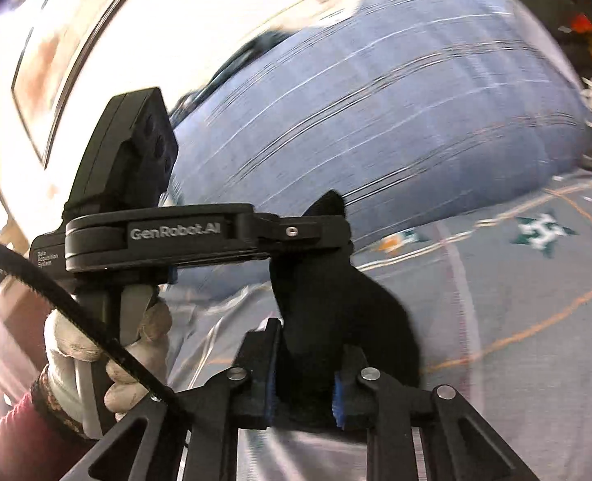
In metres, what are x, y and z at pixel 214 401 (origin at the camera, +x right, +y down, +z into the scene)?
(-0.024, 0.047, 0.060)

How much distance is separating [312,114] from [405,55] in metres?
0.213

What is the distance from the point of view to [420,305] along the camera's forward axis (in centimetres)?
26.5

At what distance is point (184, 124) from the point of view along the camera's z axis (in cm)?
55.6

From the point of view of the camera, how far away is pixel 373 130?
15.36 inches

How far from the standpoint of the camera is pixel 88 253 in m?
0.072

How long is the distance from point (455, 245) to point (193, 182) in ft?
1.847

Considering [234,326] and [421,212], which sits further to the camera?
[234,326]

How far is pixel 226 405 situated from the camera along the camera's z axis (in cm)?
5.9

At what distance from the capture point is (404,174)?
39.2 centimetres

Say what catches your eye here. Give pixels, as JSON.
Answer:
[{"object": "black pants", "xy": [343, 305]}]

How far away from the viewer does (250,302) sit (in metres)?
0.530

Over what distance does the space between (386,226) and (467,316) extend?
10.01 inches

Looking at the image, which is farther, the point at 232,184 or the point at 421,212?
the point at 232,184

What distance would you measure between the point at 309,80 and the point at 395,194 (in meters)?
0.266

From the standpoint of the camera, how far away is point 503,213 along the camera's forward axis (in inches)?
11.71

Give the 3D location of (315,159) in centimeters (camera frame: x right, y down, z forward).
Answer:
(3.4, -14.9, 44.6)

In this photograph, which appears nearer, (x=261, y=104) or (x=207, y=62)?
(x=261, y=104)
